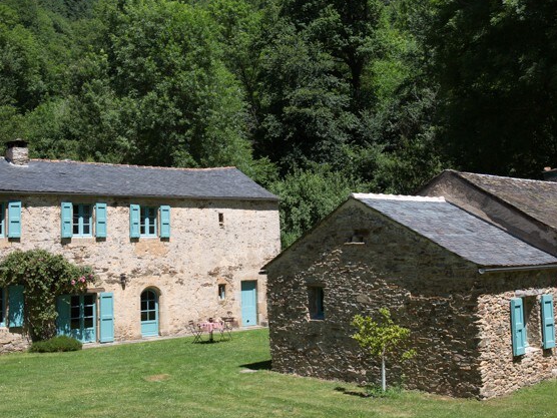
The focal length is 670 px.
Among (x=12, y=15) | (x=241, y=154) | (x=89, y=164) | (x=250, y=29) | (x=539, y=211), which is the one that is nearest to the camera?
(x=539, y=211)

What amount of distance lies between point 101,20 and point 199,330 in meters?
29.8

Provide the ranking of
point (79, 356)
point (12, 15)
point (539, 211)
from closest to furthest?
1. point (539, 211)
2. point (79, 356)
3. point (12, 15)

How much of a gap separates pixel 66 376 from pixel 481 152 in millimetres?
18052

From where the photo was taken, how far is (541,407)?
41.2 ft

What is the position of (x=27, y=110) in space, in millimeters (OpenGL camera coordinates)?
(-20236, 7905, -52606)

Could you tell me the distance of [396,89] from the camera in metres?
40.4

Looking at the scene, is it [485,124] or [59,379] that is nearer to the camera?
[59,379]

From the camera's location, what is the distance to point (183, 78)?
36.9 meters

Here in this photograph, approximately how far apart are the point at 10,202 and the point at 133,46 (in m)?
19.4

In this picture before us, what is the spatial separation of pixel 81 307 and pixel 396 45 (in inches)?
1090

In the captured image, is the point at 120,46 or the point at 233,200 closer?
the point at 233,200

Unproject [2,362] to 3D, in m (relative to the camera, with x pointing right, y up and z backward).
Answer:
(-8.02, -4.45, -19.26)

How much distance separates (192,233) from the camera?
2552cm

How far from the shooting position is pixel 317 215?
113ft

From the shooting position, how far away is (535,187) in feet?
61.8

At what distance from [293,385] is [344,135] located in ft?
87.4

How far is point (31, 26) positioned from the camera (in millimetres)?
65105

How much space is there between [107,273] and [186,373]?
298 inches

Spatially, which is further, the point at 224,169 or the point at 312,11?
the point at 312,11

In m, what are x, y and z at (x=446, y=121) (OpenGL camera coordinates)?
(7.16, 3.75, -28.87)

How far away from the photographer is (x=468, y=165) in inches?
1138

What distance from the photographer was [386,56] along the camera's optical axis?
43.4m
